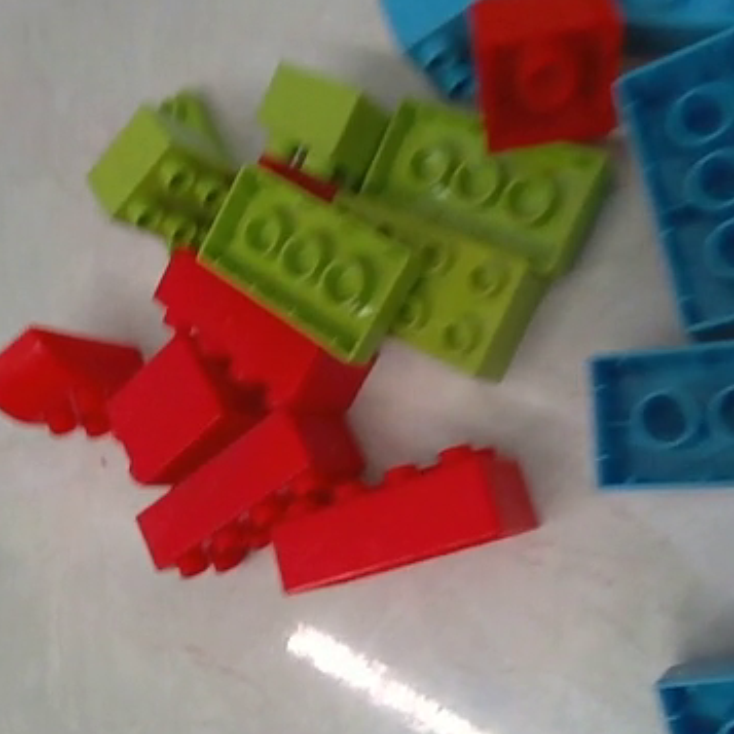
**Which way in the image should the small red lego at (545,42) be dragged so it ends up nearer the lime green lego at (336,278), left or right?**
left

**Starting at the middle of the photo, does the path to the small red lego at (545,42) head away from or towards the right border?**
towards

